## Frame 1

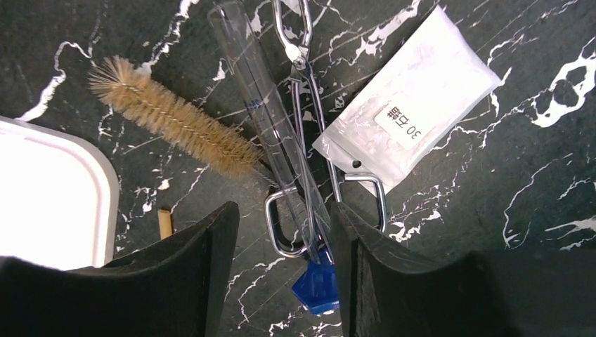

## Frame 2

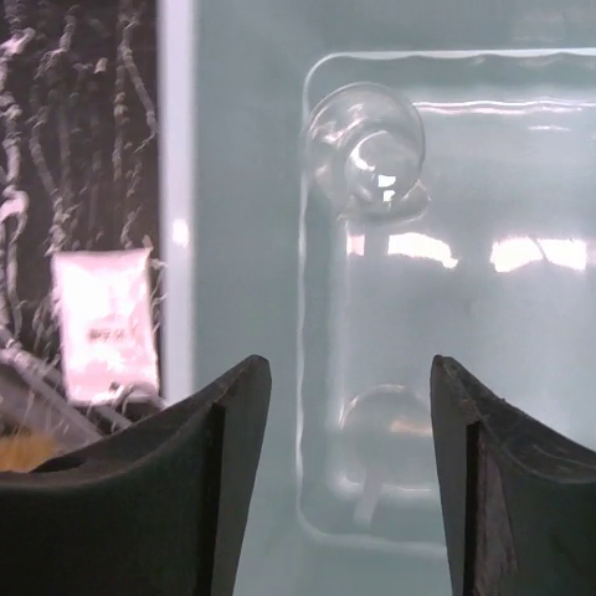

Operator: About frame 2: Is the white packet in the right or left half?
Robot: left
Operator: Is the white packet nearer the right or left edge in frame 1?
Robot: right
